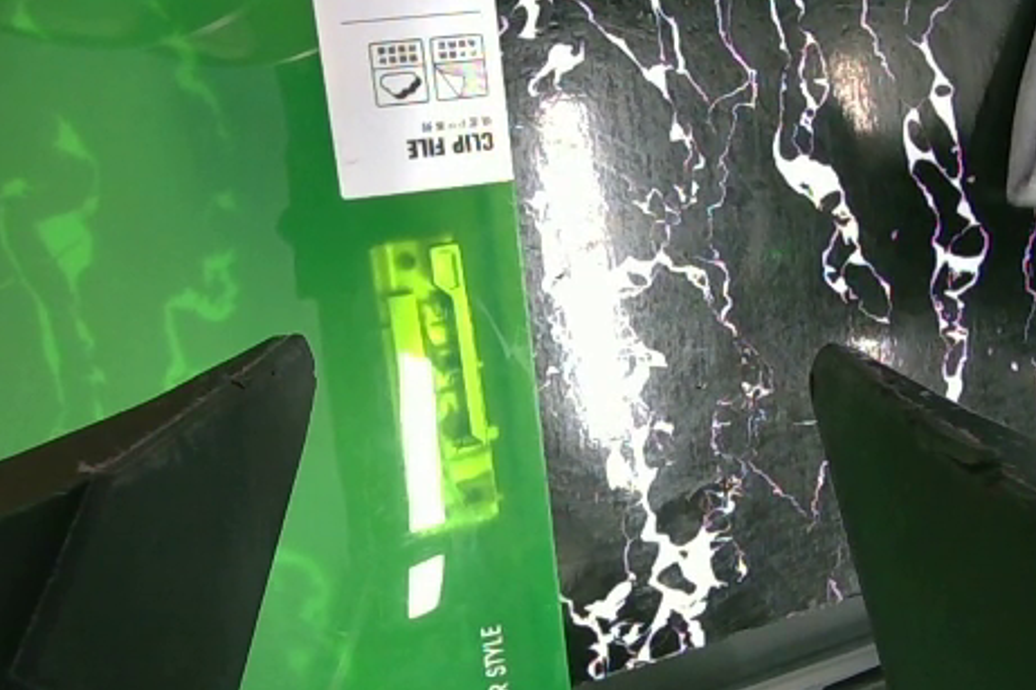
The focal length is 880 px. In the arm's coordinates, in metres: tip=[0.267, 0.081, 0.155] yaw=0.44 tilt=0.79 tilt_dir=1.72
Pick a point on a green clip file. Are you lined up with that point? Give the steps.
Green clip file: at (122, 205)
Spot straight below the gripper: (448, 268)
Error right in the image ≈ -0.095 m
Error up in the image ≈ 0.019 m
Image right, in the arm's axes = (cos(yaw), sin(yaw)) = (cos(0.44), sin(0.44)) = (0.905, 0.426)
Image up, in the arm's axes = (-sin(yaw), cos(yaw)) = (-0.426, 0.905)
Move = error right · image right + error up · image up = -0.095 · (0.905, 0.426) + 0.019 · (-0.426, 0.905) = (-0.094, -0.023) m
Goal = tip + move = (0.267, 0.081) + (-0.094, -0.023) = (0.173, 0.058) m
Length of the move = √((-0.094)² + (-0.023)²) = 0.097 m
Lined up (within 0.02 m)? 0.097 ≥ 0.02, so no
